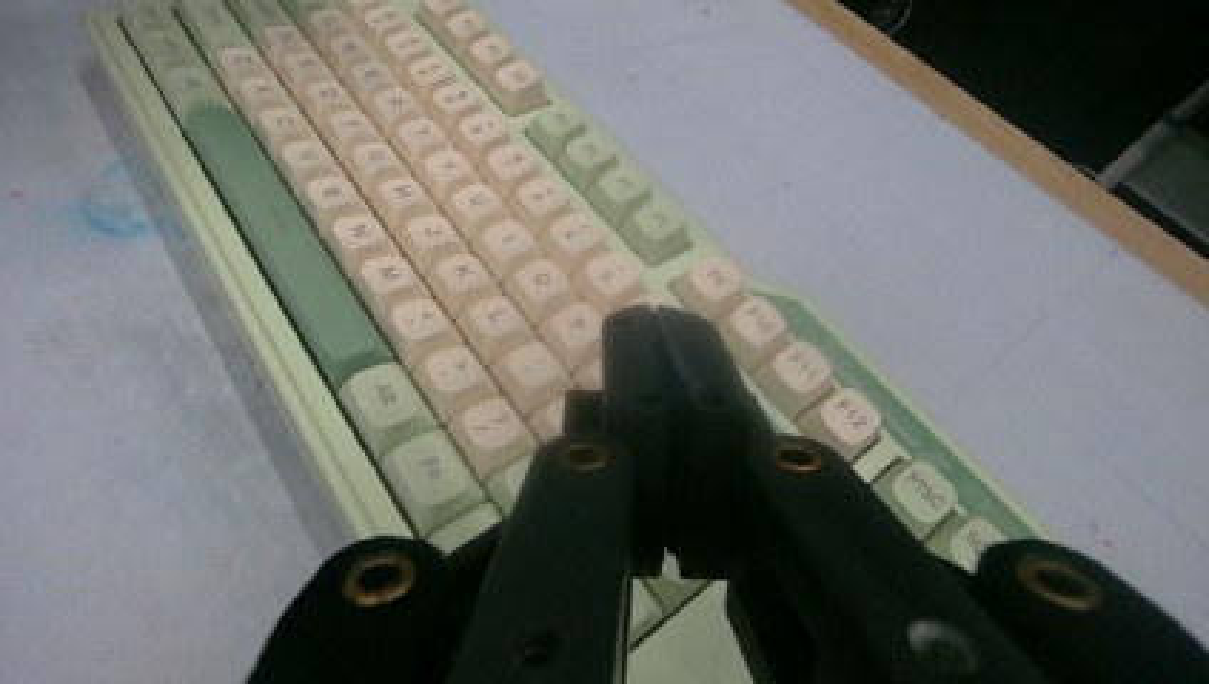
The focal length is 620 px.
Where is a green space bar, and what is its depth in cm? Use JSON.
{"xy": [340, 337], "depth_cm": 16.5}
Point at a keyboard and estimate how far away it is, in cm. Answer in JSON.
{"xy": [429, 220], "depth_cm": 19.3}
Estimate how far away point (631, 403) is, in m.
0.081
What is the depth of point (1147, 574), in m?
0.211
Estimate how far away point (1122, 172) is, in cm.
129.4
